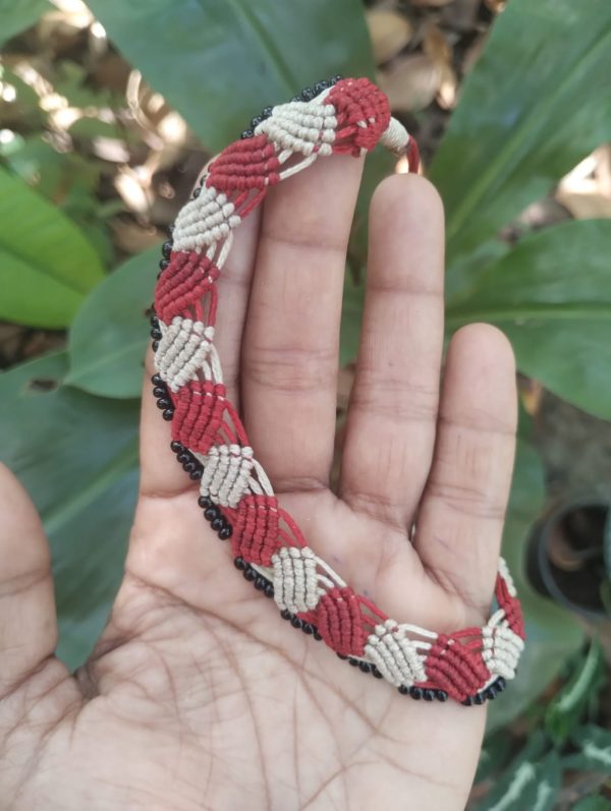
**Question:** Find the distance between the braided cord loop and the camera.
[A] 23.3cm
[B] 14.9cm
**Answer:** A

**Question:** i need the depth for the spot at pixel (129, 636)
[A] 15.2cm
[B] 23.1cm
[C] 35.0cm
[D] 53.0cm
**Answer:** B

**Question:** Which object, the spot at pixel (260, 251) or the spot at pixel (81, 479), has more distance to the camera?
[A] the spot at pixel (260, 251)
[B] the spot at pixel (81, 479)
**Answer:** B

**Question:** How far is the spot at pixel (19, 452) from where the picture was taken?
[A] 78.0cm
[B] 55.3cm
[C] 27.8cm
[D] 39.2cm
**Answer:** C

